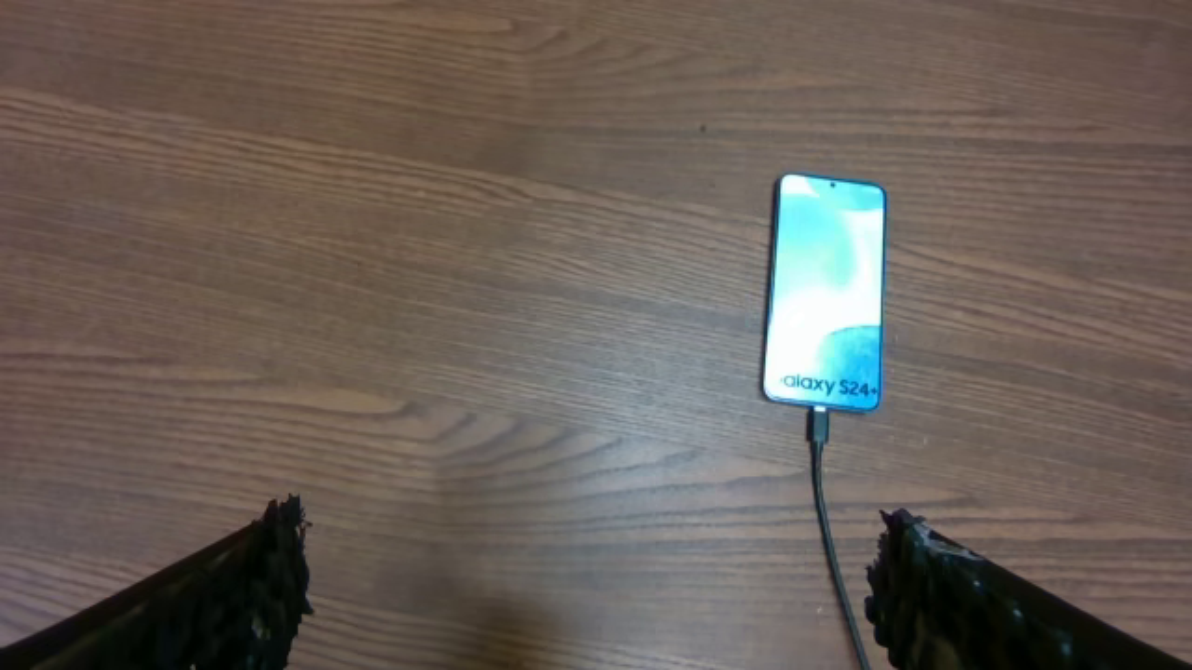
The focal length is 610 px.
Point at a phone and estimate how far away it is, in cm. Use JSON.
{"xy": [822, 373], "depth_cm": 38.6}
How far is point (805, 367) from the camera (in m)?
0.387
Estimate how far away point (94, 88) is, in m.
0.416
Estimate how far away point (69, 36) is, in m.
0.424
